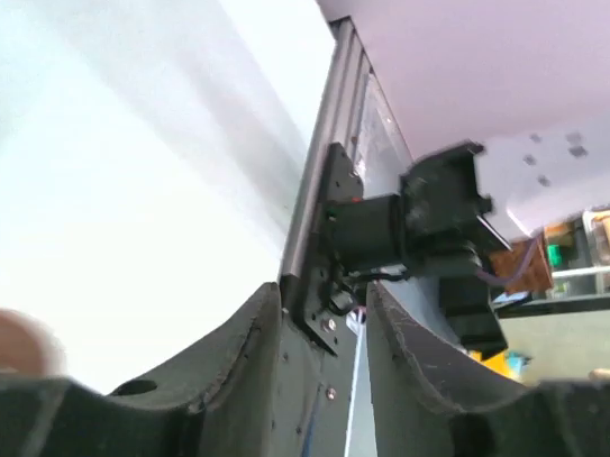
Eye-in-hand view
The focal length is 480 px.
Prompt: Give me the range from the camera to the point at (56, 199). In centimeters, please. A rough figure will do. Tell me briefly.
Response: Maybe 21 centimetres.

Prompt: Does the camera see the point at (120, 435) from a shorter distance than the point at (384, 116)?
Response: yes

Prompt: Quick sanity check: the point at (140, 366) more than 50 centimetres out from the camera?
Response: no

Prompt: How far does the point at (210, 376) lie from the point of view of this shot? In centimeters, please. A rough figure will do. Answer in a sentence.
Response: Its depth is about 8 centimetres.

